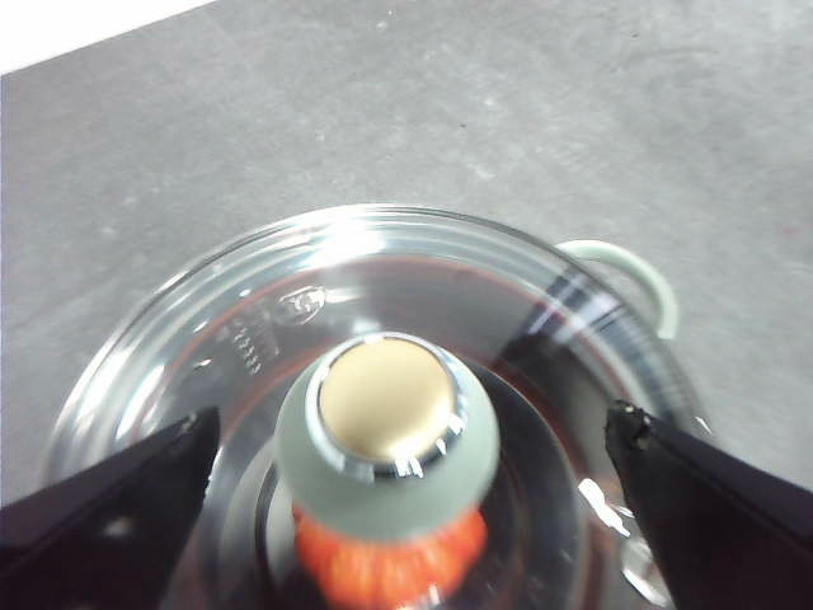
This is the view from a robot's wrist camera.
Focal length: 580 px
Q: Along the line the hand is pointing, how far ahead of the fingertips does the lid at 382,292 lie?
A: around 0.151 metres
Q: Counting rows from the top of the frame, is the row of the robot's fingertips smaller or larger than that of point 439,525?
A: smaller
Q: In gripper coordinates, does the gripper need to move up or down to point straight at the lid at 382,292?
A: down
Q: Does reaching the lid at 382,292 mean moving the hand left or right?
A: left
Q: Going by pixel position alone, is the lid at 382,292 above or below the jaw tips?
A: above
